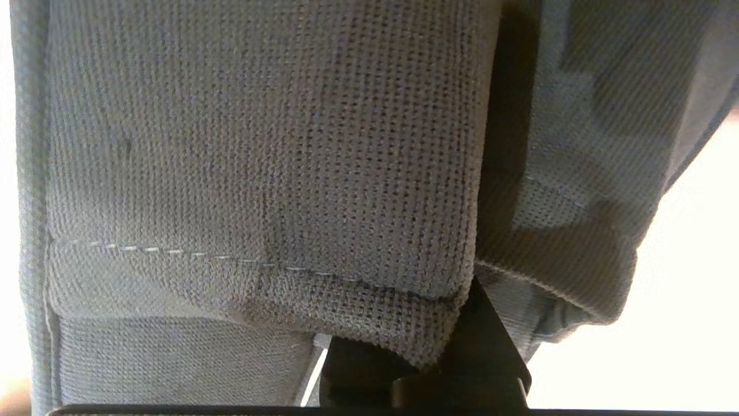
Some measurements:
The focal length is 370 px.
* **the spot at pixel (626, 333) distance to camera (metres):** 0.279
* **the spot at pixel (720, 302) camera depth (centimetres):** 25.4
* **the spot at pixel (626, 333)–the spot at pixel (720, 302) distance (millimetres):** 62
